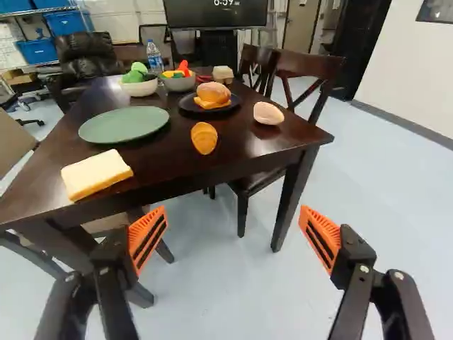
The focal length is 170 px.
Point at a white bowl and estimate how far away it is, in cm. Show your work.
Location: (144, 88)
Endpoints: (122, 88), (156, 87)
Apparent size = √((156 − 122)² + (88 − 87)²) = 34 px
Physical size ≈ 13.5 cm
Distance from the camera = focal length × physical size ÷ apparent size = 170 × 13.5 ÷ 34 = 67.5 cm
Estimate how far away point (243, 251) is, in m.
0.954
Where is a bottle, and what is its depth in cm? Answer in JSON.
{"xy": [154, 58], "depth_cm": 74.8}
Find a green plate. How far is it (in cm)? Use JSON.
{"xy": [124, 124], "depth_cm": 51.7}
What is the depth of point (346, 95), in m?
2.854
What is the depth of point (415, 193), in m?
1.314
